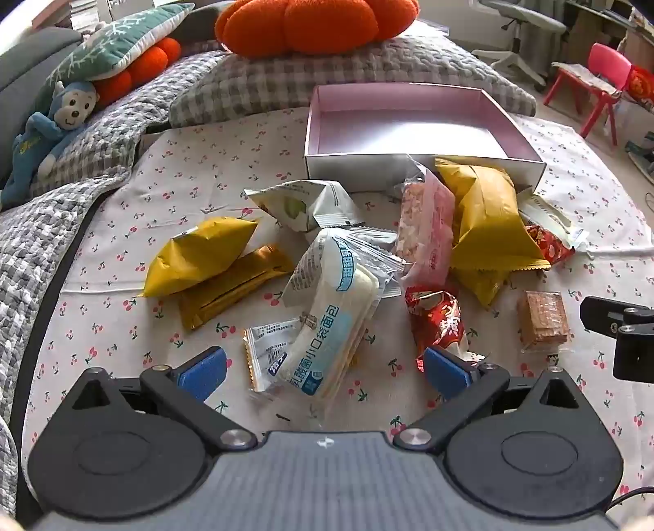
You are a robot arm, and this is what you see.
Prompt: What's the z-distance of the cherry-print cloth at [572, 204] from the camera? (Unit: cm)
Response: Around 26.6 cm.

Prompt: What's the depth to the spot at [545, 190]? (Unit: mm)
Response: That's 280 mm.

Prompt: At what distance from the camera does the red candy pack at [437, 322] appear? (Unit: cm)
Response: About 17.9 cm.

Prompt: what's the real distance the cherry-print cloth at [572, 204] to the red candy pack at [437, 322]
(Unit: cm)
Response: Close to 27.0 cm.

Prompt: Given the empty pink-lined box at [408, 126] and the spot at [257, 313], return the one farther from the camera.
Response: It's the empty pink-lined box at [408, 126].

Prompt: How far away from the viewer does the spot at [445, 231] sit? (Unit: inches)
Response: 8.2 in, roughly.

